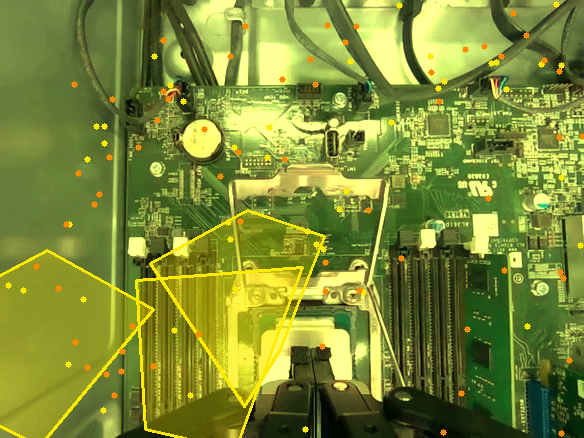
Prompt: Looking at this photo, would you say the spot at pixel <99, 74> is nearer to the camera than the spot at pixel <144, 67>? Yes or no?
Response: yes

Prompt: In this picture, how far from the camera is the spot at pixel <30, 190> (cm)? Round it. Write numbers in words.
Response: twelve centimetres

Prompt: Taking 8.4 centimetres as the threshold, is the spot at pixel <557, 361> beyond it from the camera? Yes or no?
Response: yes

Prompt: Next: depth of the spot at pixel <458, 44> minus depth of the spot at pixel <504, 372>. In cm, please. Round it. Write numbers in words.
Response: six centimetres

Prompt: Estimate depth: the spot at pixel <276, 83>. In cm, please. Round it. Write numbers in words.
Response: twenty centimetres

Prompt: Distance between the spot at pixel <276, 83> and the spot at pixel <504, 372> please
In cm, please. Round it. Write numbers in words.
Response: eighteen centimetres

